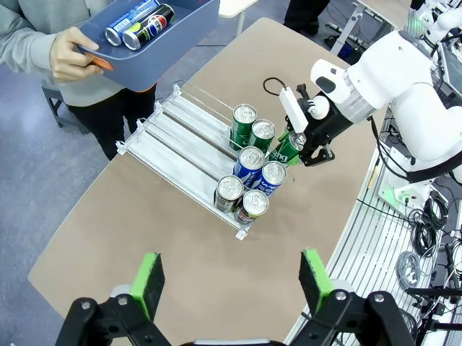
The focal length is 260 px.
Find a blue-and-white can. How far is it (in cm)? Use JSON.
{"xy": [250, 160], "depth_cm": 50.9}
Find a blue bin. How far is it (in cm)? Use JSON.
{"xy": [137, 70], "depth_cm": 40.2}
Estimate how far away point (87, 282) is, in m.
0.50
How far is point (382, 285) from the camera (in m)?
0.73
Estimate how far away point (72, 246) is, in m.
0.52
